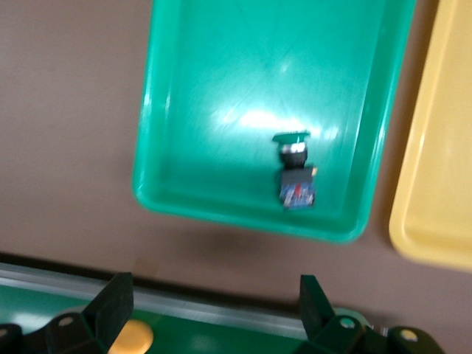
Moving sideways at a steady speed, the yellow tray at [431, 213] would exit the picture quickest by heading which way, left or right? right
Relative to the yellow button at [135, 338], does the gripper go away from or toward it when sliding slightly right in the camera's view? away from
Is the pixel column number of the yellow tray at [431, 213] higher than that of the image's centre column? yes
